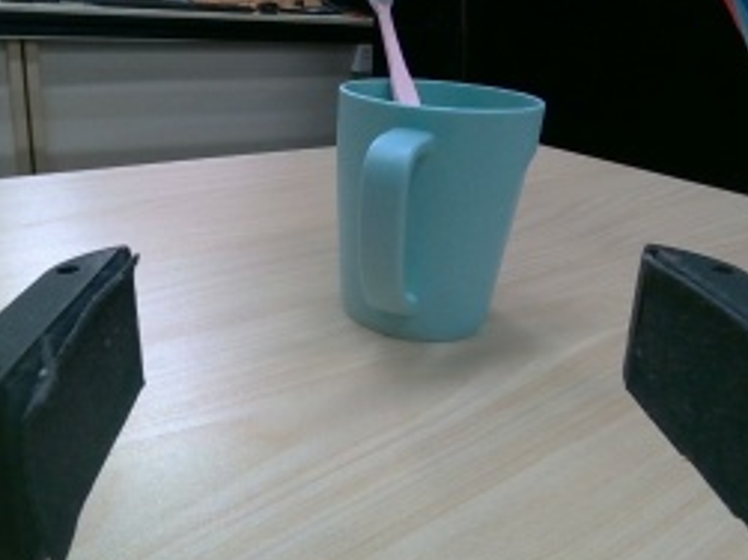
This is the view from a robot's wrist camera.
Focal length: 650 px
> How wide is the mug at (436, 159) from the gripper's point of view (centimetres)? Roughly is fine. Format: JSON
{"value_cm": 7}
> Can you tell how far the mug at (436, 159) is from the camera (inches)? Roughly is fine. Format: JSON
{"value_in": 9}
